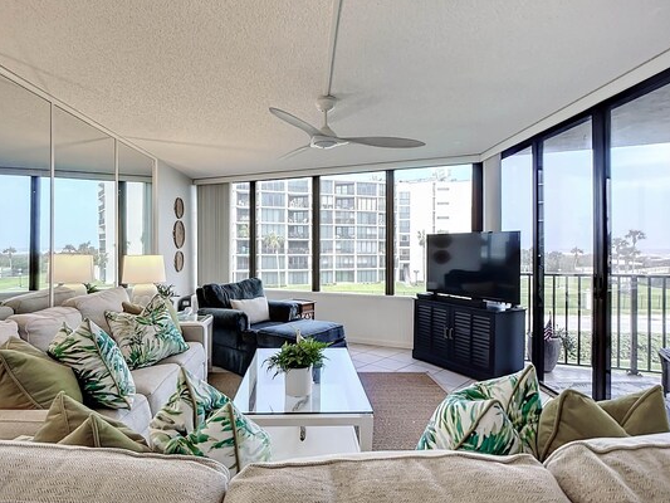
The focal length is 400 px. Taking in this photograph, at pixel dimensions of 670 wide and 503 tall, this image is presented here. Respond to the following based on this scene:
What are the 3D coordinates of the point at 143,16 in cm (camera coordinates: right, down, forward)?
(-92, -113, 186)

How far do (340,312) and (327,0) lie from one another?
4.45m

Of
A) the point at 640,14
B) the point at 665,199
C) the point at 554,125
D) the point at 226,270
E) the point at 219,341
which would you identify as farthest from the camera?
the point at 226,270

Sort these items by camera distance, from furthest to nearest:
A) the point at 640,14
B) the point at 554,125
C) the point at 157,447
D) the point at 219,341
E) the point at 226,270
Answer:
1. the point at 226,270
2. the point at 219,341
3. the point at 554,125
4. the point at 640,14
5. the point at 157,447

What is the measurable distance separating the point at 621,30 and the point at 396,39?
1146 millimetres

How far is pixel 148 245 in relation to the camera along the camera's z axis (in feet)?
15.9

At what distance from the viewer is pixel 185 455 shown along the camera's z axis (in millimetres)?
769

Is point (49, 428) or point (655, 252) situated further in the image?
point (655, 252)

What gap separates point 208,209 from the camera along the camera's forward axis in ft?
20.5

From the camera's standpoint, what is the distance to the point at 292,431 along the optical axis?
8.09 feet

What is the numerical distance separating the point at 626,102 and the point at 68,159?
4.30 meters

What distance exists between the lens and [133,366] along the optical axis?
273cm

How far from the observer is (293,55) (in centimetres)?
227

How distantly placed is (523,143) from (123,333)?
159 inches

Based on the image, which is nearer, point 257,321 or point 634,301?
point 634,301

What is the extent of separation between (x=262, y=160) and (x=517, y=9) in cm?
368

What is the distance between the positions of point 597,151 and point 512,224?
152 cm

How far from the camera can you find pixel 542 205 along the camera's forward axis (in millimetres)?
3874

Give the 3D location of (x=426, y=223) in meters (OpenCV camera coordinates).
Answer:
(1.23, -0.38, 5.44)

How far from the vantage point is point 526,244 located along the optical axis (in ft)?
13.6

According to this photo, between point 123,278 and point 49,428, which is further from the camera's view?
point 123,278

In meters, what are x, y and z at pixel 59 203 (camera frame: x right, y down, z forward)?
(-2.25, -0.39, 3.14)

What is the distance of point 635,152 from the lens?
2797 mm
